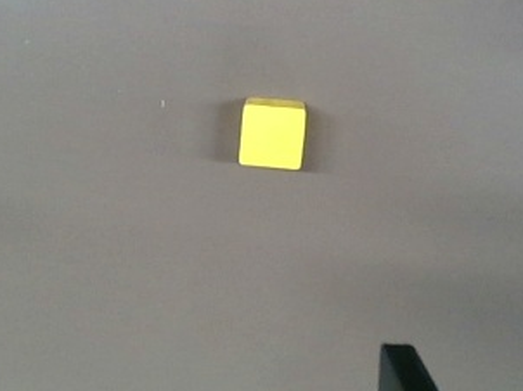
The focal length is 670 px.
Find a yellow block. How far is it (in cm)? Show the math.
Location: (272, 123)
Endpoints: (270, 166), (276, 99)
Size in pixels = √((276 - 270)² + (166 - 99)²) = 67 px
Real size ≈ 5.4 cm
Distance from the camera = focal length × real size / size in pixels = 670 × 5.4 / 67 = 54.0 cm
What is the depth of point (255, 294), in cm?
60.8
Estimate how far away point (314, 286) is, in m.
0.603
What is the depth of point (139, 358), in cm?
62.5
